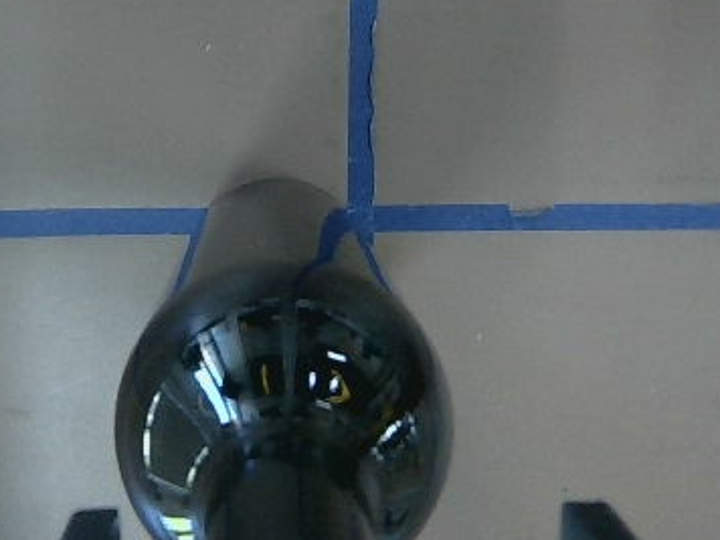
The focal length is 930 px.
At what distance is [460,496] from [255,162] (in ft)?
0.50

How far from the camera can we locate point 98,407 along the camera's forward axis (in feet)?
1.16

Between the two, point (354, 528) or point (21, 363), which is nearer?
point (354, 528)

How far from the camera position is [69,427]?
355mm

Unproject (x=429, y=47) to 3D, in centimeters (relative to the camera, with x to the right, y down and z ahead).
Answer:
(2.5, -8.0, 33.3)

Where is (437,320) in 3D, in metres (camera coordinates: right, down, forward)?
(0.029, 0.019, 0.357)

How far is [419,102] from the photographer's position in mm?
337

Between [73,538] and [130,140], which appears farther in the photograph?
[130,140]

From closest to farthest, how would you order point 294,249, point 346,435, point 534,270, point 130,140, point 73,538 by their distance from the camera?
point 73,538, point 346,435, point 294,249, point 130,140, point 534,270

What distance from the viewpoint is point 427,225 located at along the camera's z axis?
0.35 meters

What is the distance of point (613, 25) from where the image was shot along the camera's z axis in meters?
0.34

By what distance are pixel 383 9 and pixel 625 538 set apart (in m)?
0.23

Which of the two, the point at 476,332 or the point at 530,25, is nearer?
the point at 530,25

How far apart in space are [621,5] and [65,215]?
0.21 meters

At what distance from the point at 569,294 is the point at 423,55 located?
0.343 feet

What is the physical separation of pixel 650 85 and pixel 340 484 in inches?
9.32

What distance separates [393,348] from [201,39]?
0.18 m

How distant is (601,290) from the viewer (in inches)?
14.15

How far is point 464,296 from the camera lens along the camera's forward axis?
0.36 m

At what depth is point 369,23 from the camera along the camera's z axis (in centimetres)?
32.9

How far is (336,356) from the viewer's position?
183 millimetres

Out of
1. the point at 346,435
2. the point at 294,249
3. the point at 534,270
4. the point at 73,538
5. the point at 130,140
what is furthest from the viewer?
the point at 534,270

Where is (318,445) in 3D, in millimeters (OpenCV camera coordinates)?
(-7, 31, 168)
